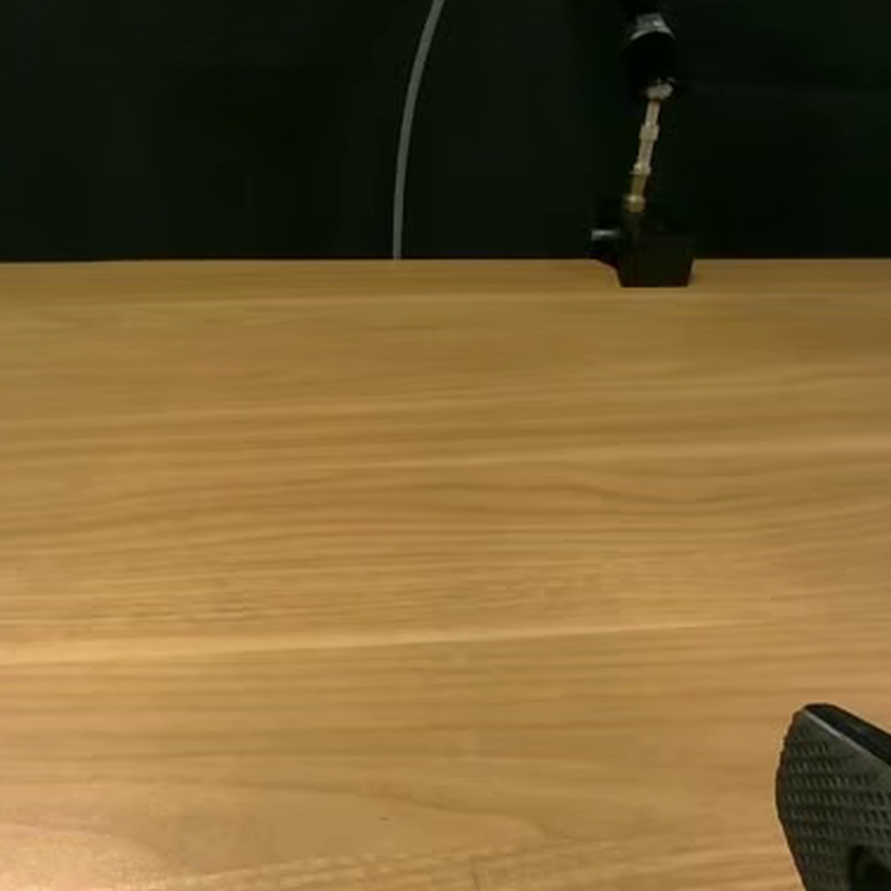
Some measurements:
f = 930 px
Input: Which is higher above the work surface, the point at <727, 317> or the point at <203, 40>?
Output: point at <203, 40>
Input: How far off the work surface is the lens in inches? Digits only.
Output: 8.8
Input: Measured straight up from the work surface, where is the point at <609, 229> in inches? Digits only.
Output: 1.0
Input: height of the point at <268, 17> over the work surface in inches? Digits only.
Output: 5.3
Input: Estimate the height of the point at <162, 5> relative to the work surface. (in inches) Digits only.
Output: 5.6
